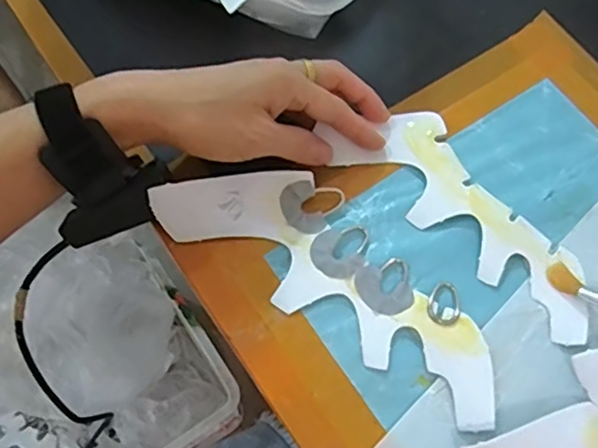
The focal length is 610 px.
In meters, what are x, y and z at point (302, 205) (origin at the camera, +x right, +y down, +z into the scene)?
(0.002, -0.012, 0.385)

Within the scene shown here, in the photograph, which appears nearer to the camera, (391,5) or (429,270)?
(429,270)

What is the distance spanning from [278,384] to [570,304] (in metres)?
0.18

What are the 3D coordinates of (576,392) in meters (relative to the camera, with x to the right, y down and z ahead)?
(0.159, 0.097, 0.347)

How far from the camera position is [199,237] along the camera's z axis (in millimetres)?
376

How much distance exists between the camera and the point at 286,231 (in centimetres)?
38.4

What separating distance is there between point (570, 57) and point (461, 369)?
0.840 feet

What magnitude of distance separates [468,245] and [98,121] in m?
0.23

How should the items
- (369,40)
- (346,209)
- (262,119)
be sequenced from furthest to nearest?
1. (369,40)
2. (346,209)
3. (262,119)

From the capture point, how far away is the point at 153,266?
0.93 meters

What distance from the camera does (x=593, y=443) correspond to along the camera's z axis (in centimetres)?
32.3

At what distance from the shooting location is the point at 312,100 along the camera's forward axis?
0.36 metres

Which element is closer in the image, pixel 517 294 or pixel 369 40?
pixel 517 294

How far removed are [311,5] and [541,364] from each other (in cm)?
27.8

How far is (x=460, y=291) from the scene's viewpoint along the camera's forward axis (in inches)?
14.63

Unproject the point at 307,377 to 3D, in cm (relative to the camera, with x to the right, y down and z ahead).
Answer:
(0.5, 8.8, 35.1)

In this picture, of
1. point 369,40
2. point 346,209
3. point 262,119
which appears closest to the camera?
point 262,119

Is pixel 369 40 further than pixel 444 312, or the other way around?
pixel 369 40

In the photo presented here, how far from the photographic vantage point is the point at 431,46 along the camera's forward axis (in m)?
0.45

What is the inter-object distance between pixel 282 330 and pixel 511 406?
0.14 metres

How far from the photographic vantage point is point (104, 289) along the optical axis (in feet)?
2.50

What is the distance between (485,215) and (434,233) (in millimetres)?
35

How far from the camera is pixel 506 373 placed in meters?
0.35
